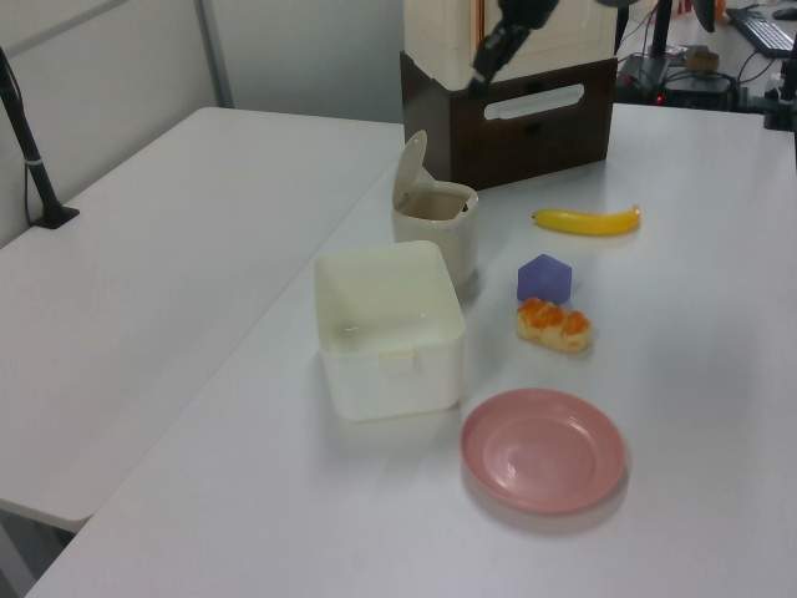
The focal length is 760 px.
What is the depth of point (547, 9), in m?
1.00
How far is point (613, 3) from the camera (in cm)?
87.3
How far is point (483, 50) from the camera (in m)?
1.02
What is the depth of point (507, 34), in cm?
101.9
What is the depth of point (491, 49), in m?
1.02
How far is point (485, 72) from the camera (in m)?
1.06
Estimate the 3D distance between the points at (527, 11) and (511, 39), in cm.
5.1
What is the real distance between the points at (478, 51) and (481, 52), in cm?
0.4
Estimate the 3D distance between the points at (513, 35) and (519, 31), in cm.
2.1
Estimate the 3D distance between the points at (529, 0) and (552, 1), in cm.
3.1
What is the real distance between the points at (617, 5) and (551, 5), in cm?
14.0
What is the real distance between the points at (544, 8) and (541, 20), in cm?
1.9
